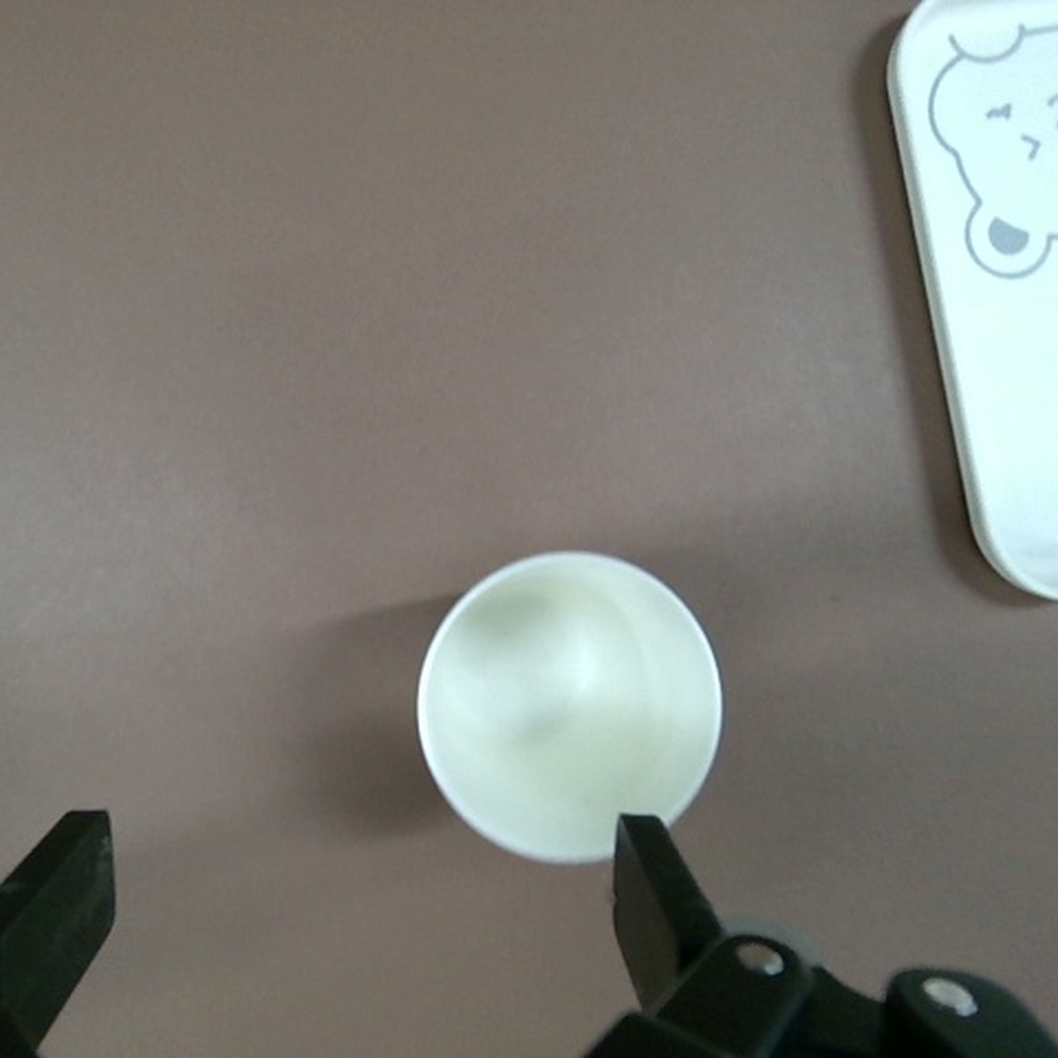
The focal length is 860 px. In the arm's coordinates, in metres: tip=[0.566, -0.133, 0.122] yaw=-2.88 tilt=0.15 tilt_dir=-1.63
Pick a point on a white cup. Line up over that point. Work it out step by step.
White cup: at (569, 677)
Spot straight below the gripper: (370, 741)
Offset right in the image ≈ 0.069 m
Offset up in the image ≈ 0.020 m
Image right, in the arm's axes = (cos(yaw), sin(yaw)) = (cos(-2.88), sin(-2.88)) = (-0.966, -0.259)
Image up, in the arm's axes = (-sin(yaw), cos(yaw)) = (0.259, -0.966)
Move = offset right × image right + offset up × image up = 0.069 × (-0.966, -0.259) + 0.020 × (0.259, -0.966) = (-0.061, -0.037) m
Target = tip + move = (0.566, -0.133) + (-0.061, -0.037) = (0.505, -0.170) m
Length of the move = √((-0.061)² + (-0.037)²) = 0.071 m
Lined up before moving (within 0.02 m)? 0.071 ≥ 0.02, so no
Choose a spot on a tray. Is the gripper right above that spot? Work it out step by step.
Tray: at (999, 82)
Spot straight below the gripper: (370, 741)
Offset right in the image ≈ 0.231 m
Offset up in the image ≈ 0.230 m
Image right, in the arm's axes = (cos(yaw), sin(yaw)) = (cos(-2.88), sin(-2.88)) = (-0.966, -0.259)
Image up, in the arm's axes = (-sin(yaw), cos(yaw)) = (0.259, -0.966)
Move = offset right × image right + offset up × image up = 0.231 × (-0.966, -0.259) + 0.230 × (0.259, -0.966) = (-0.164, -0.282) m
Target = tip + move = (0.566, -0.133) + (-0.164, -0.282) = (0.402, -0.415) m
Length of the move = √((-0.164)² + (-0.282)²) = 0.326 m
Lined up (within 0.02 m)? 0.326 ≥ 0.02, so no
